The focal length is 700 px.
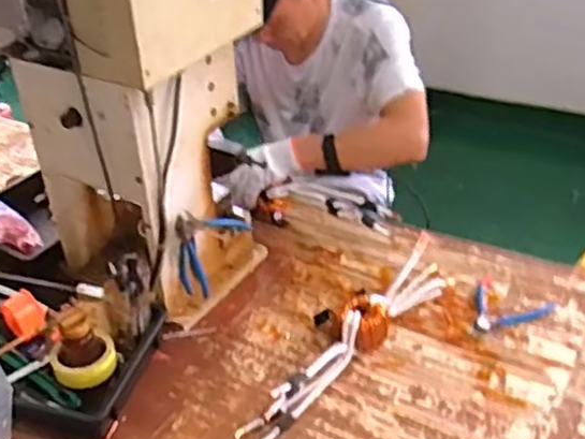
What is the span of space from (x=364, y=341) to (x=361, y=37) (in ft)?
2.100

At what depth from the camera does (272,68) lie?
5.025 ft

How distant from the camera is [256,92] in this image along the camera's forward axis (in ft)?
5.230

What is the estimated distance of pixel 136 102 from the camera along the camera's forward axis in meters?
0.914

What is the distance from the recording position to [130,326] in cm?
102.8

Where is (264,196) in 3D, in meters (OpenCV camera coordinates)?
(-0.058, -0.041, 1.330)

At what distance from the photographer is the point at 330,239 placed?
1.325 metres

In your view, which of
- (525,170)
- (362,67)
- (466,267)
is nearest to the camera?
(466,267)

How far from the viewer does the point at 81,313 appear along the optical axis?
97.1 centimetres

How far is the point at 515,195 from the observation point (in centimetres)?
263.0

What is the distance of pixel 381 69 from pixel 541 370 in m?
0.623

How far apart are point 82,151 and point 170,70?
0.964ft

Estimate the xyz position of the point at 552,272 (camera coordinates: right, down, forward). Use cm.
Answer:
(42.5, 9.0, 121.5)

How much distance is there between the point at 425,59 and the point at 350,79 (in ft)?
5.025

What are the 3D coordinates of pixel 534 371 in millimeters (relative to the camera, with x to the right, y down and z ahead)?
(342, 221, 1039)

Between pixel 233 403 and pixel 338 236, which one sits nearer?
pixel 233 403

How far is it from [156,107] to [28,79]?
23.2 centimetres

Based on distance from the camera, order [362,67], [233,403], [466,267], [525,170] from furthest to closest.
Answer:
[525,170]
[362,67]
[466,267]
[233,403]

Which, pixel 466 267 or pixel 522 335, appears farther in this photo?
pixel 466 267

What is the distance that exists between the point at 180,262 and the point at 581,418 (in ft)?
1.999

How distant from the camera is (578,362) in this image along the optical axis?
105.6 cm

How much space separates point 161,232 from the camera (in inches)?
41.00
